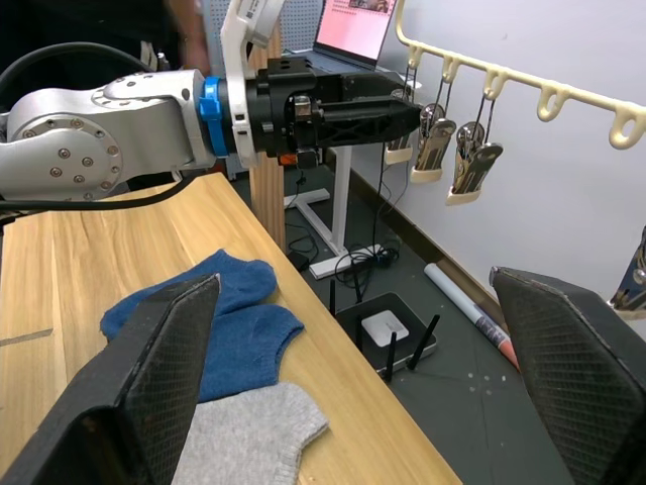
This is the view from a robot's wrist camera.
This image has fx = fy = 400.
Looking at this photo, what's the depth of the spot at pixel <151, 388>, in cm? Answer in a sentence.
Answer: The spot at pixel <151, 388> is at a depth of 6.5 centimeters.
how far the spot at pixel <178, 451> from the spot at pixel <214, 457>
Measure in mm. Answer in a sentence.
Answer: The straight-line distance between the spot at pixel <178, 451> and the spot at pixel <214, 457> is 277 millimeters.
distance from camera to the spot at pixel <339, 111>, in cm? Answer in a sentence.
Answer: The spot at pixel <339, 111> appears at a camera distance of 26.7 centimeters.
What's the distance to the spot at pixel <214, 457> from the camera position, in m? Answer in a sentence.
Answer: The spot at pixel <214, 457> has a depth from the camera of 0.311 meters.
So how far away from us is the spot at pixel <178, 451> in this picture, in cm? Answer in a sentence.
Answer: From the viewpoint of this photo, the spot at pixel <178, 451> is 7.6 centimeters away.
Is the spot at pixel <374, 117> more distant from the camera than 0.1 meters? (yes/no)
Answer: yes
